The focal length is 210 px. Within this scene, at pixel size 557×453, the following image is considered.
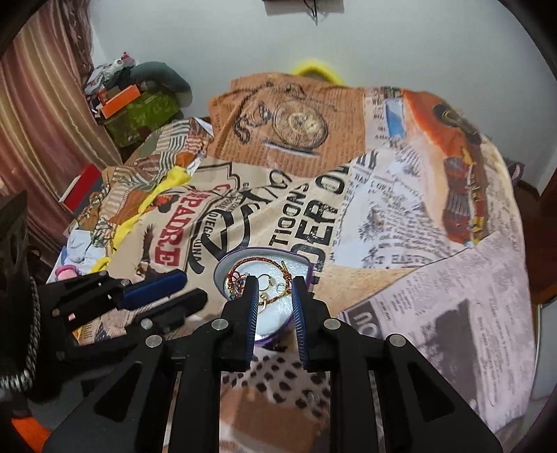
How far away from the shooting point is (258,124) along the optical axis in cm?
42.1

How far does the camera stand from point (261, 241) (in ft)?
0.86

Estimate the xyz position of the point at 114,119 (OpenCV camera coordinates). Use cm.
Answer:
(-106.8, -75.3, 101.7)

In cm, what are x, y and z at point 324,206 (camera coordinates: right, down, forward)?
(6.8, -3.1, 26.7)

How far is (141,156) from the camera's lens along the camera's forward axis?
0.85 m

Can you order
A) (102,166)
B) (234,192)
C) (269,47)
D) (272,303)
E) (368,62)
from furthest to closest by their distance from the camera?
1. (102,166)
2. (269,47)
3. (368,62)
4. (234,192)
5. (272,303)

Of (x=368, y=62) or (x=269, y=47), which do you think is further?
(x=269, y=47)

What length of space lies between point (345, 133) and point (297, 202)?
0.28 meters

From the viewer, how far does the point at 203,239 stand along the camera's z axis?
0.874ft

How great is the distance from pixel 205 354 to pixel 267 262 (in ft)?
0.53

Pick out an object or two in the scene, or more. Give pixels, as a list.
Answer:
- red-gold braided cord bracelet [259,260]

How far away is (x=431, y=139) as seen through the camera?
1.159 ft

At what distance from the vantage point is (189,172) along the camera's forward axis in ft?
1.69

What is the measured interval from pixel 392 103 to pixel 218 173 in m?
0.51

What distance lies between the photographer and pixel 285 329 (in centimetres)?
18.8

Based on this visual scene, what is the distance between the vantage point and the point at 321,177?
282 millimetres

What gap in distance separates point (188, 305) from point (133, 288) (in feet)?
0.14

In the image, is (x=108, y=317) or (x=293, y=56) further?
(x=293, y=56)
